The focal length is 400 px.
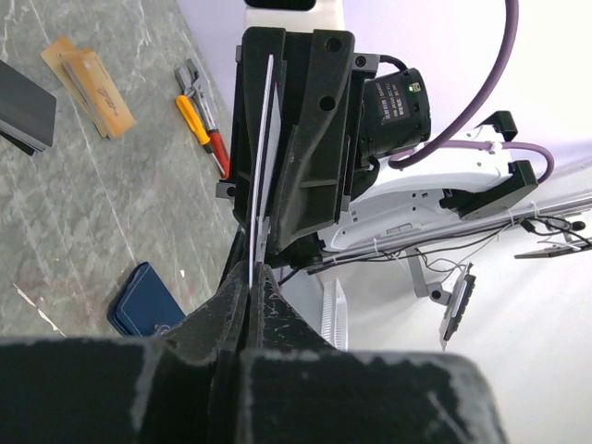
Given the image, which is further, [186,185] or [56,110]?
[186,185]

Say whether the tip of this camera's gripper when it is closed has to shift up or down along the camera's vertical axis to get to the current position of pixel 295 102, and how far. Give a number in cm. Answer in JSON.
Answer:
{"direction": "up", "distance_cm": 7.9}

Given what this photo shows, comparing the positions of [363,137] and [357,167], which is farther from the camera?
[357,167]

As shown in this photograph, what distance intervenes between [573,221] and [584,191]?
0.216 ft

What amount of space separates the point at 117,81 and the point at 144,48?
0.373ft

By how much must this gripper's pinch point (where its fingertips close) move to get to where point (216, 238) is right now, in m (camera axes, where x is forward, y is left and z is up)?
(0.458, 0.106, -0.007)

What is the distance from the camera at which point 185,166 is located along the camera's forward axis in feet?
1.87

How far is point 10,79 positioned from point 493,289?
133.5cm

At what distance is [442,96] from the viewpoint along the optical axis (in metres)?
0.79

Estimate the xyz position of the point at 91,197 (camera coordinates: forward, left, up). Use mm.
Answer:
(373, 198, 24)

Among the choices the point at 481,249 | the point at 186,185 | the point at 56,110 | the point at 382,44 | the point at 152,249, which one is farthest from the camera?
the point at 481,249

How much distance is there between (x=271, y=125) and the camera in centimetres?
18.4

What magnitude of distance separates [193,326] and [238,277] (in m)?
0.04

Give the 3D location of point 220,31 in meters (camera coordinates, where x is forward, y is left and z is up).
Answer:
(0.755, 0.145, 0.363)

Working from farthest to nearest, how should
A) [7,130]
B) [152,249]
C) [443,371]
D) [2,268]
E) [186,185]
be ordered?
[186,185], [152,249], [7,130], [2,268], [443,371]

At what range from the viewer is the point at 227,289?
110 mm

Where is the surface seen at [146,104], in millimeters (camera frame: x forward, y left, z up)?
(515, 197, 154)

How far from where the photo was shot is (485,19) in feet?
2.36

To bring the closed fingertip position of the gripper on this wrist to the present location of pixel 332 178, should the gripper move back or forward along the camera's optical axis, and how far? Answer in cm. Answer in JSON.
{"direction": "forward", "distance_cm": 6.4}

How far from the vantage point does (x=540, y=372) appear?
148.9 centimetres

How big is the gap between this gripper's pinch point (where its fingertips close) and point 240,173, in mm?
92

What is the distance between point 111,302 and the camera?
0.36 meters

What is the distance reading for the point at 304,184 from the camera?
0.19 meters

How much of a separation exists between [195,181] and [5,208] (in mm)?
318

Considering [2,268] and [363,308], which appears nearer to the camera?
[2,268]

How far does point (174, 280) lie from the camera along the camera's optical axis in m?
0.47

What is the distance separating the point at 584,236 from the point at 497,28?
48.2cm
